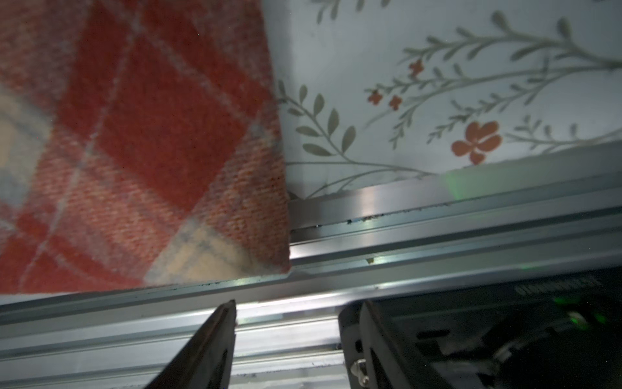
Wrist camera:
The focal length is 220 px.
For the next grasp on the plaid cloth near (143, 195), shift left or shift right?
left
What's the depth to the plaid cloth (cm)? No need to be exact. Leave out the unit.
9
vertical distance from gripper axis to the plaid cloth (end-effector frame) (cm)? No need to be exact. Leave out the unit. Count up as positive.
5
